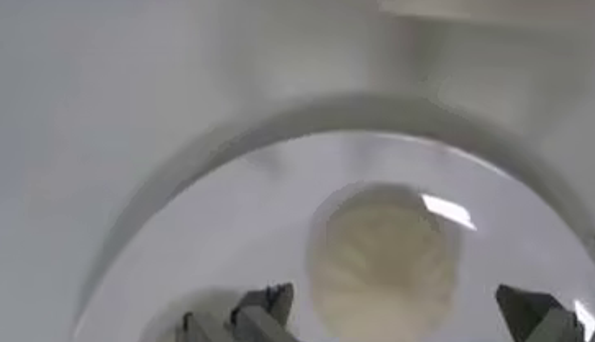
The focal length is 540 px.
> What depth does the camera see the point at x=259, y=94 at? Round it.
32 centimetres
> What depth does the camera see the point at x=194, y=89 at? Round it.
32 centimetres
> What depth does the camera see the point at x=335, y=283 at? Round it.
30 centimetres
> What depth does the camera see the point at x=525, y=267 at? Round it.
29 centimetres
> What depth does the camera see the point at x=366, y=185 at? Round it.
29 centimetres
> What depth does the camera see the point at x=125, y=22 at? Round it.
32 centimetres
